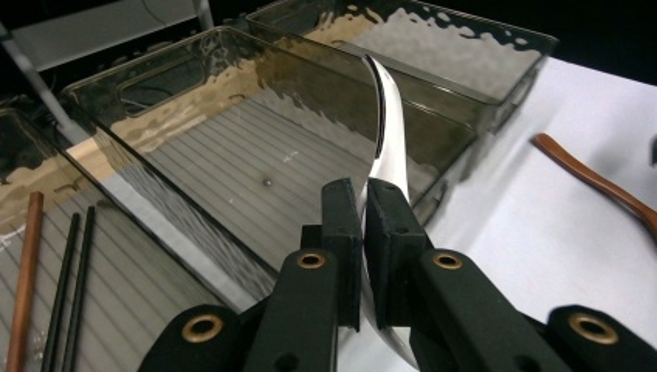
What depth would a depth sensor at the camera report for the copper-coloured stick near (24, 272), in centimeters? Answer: 22.1 cm
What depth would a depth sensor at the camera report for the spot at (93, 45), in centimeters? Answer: 132.5 cm
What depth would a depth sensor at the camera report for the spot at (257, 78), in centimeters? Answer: 34.5 cm
